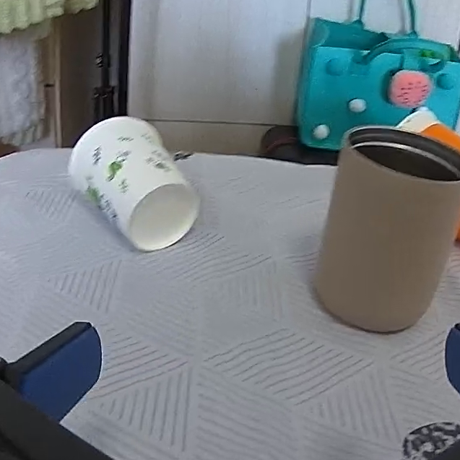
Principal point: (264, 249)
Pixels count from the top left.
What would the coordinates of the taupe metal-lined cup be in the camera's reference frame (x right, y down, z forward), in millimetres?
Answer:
(67, -6, 259)
